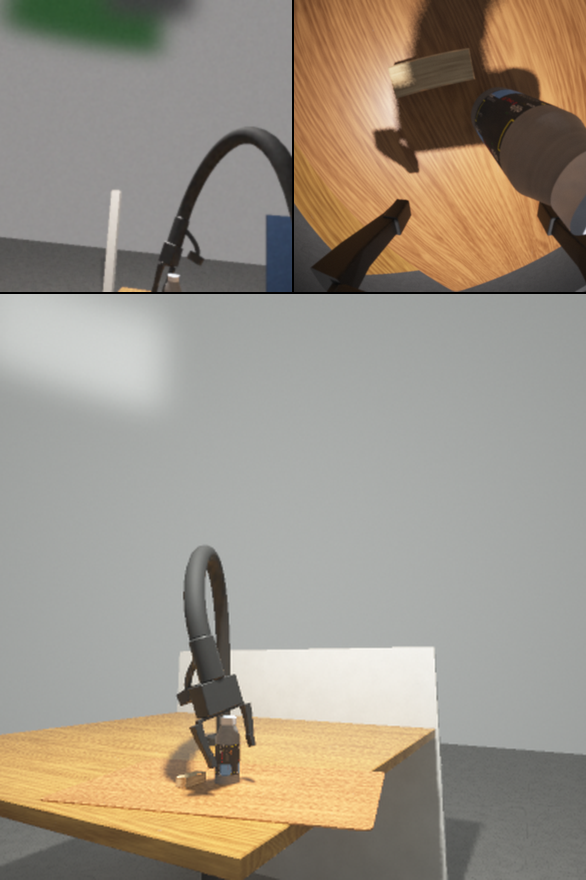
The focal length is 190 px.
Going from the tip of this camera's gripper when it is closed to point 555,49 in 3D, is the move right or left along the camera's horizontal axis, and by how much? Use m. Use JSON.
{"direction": "right", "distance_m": 0.074}

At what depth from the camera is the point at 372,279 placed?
1.285 metres

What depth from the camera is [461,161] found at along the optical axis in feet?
0.536

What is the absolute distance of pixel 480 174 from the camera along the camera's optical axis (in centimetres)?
17.0

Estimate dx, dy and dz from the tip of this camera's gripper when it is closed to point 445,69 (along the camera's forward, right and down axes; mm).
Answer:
(-1, -19, -92)

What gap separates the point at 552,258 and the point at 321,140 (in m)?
2.056

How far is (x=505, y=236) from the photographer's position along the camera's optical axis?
8.40 inches

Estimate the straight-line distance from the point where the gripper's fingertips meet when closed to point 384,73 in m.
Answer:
0.117

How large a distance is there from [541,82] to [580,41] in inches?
2.47

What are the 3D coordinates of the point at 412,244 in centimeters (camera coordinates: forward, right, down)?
(20.7, -3.7, 12.0)

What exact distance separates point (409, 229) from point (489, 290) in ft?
6.542

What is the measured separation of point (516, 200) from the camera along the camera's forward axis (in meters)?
0.188

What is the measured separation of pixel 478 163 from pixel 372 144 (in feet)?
0.311

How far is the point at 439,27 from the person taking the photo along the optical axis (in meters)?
0.118

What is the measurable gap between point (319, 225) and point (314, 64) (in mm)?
187

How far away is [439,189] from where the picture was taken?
0.572 ft

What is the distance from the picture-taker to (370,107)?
0.140m

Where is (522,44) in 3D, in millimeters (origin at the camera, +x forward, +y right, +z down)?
(123, 63, -82)

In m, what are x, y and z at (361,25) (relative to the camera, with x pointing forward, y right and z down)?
(0.114, -0.063, -0.088)

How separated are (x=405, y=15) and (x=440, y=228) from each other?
8.15 inches

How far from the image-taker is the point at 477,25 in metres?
0.118
